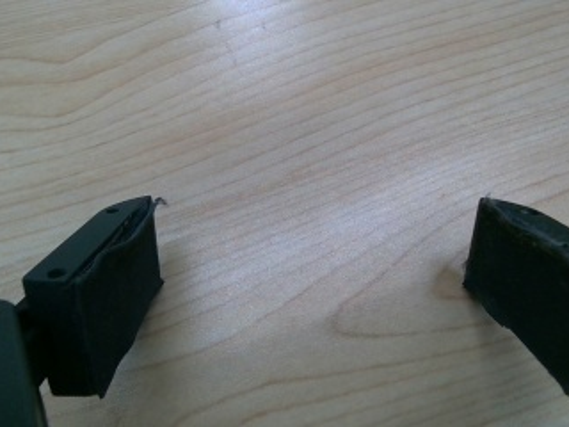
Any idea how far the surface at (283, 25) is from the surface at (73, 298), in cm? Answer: 12.5 centimetres
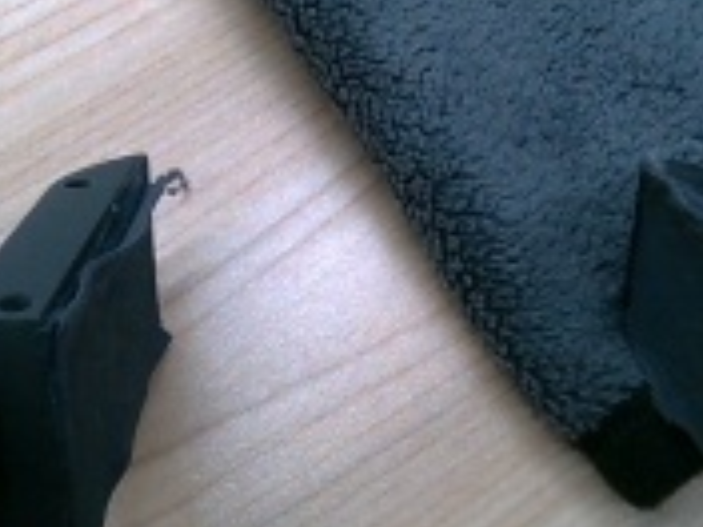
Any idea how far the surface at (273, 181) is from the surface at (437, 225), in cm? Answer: 2.6 centimetres
